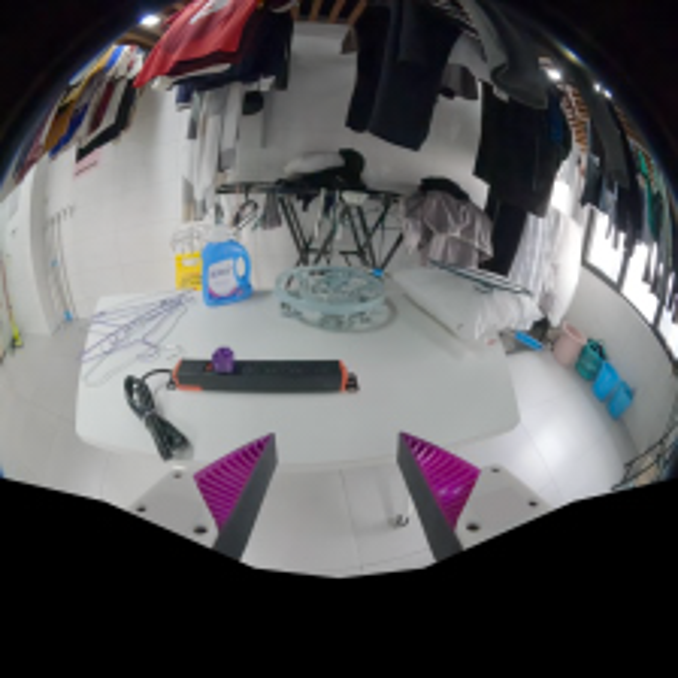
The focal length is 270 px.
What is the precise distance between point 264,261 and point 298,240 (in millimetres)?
623

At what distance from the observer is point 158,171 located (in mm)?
1208

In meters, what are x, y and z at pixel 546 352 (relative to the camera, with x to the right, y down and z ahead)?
(2.301, 0.164, 2.263)

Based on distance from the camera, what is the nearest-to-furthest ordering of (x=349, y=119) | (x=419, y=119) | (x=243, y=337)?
1. (x=419, y=119)
2. (x=243, y=337)
3. (x=349, y=119)

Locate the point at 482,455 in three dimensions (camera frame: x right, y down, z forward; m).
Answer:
(0.816, 0.670, 1.236)

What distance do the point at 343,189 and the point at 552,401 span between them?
2.234m

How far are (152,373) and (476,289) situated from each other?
2.657ft

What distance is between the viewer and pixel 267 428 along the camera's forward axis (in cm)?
40.1

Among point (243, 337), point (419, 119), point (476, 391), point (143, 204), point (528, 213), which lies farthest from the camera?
point (143, 204)

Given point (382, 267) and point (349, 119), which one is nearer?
point (349, 119)

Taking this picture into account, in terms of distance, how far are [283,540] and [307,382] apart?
2.700 ft

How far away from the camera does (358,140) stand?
1400 mm

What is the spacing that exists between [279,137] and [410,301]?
1365 mm

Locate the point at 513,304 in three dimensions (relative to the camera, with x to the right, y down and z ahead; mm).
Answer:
(531, -103, 680)

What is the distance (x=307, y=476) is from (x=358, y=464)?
0.851 metres

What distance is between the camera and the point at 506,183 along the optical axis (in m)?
1.008

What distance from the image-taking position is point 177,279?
146.7 cm

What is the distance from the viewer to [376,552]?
79.2 centimetres

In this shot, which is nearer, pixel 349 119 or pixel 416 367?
pixel 416 367

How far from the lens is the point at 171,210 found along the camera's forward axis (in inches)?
55.69

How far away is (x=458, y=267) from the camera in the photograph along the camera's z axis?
803 millimetres

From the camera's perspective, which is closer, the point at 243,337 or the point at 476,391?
the point at 476,391

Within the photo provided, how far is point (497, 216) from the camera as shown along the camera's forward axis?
1261 millimetres
